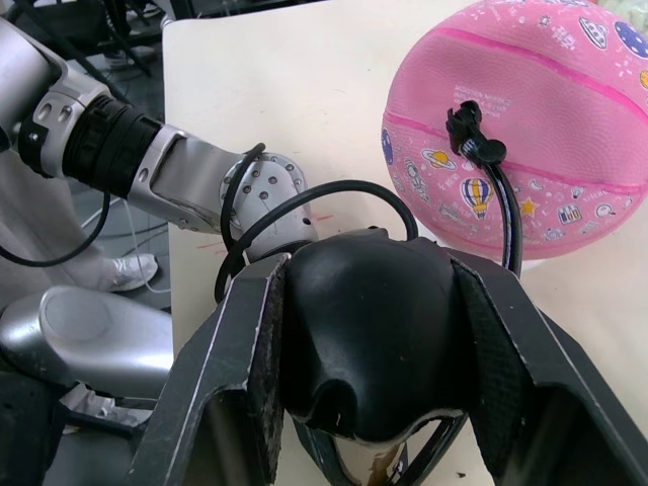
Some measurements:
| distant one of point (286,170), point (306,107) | point (306,107) |
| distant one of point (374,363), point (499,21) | point (499,21) |
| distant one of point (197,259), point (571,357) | point (197,259) |
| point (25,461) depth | 298 millimeters |
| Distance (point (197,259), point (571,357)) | 313 millimeters |
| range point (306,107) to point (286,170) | 237 millimeters |
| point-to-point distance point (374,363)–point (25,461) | 361 millimeters |
